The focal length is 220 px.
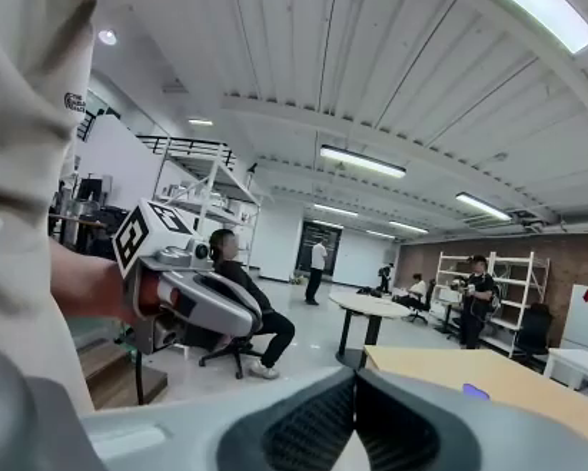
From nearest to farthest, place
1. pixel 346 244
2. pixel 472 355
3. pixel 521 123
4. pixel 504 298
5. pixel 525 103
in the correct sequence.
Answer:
pixel 472 355, pixel 525 103, pixel 521 123, pixel 504 298, pixel 346 244

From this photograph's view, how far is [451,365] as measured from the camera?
2.574 ft

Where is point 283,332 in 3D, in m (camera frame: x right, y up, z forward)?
(-0.127, -0.929, 1.992)

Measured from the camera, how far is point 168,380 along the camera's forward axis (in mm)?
1524

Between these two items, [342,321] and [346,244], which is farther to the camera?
[346,244]

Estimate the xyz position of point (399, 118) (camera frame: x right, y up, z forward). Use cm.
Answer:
(114.5, 141.4, 217.8)

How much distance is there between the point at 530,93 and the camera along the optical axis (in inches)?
38.17

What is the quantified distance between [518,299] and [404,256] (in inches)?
121.76

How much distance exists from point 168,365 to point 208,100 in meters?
2.817

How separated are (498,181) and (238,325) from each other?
3.937 m

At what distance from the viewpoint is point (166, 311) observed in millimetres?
233

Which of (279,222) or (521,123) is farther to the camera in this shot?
(279,222)

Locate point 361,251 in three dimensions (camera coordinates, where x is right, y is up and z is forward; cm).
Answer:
(178.9, -41.0, 559.5)

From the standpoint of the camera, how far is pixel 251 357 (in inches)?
84.70

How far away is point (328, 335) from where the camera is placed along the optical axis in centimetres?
311.8

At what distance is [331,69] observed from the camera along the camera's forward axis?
186.0cm

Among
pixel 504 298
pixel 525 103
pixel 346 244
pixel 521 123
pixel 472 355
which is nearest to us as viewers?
pixel 472 355

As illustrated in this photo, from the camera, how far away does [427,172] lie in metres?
3.116

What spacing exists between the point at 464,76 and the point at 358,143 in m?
1.850

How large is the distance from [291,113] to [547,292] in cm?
529.0

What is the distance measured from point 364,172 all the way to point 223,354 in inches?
146.50

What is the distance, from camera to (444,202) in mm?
4038
